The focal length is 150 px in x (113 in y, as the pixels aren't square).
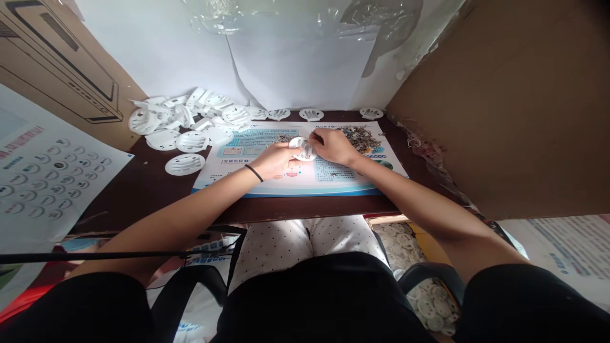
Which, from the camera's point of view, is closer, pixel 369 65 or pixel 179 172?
pixel 179 172

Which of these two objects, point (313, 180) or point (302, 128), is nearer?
point (313, 180)

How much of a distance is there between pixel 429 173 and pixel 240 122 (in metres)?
0.460

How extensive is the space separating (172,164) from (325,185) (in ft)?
1.004

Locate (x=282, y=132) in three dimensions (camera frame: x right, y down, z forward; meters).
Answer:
(-0.056, -0.136, 0.392)

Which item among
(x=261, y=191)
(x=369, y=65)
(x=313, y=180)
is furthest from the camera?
(x=369, y=65)

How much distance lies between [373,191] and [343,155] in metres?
0.107

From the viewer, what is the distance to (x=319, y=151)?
0.955ft

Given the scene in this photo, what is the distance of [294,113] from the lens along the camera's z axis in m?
0.448

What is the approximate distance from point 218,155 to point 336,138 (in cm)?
25.4

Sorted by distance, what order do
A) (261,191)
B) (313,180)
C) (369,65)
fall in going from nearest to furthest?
1. (261,191)
2. (313,180)
3. (369,65)

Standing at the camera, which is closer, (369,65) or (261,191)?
(261,191)

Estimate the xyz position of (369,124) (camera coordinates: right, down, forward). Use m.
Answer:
(0.179, -0.175, 0.419)

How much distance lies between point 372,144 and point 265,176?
0.282 m

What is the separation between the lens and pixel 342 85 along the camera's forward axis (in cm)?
39.3

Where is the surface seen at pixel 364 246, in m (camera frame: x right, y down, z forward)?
(0.153, 0.249, 0.388)

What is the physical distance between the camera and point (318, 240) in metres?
0.435

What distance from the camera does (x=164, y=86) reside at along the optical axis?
1.909 feet

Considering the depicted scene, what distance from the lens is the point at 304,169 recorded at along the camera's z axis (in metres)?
0.320

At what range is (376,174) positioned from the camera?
10.03 inches

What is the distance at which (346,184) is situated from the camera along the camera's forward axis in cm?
29.4

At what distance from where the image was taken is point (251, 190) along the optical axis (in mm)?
272

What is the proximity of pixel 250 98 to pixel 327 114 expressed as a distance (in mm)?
219
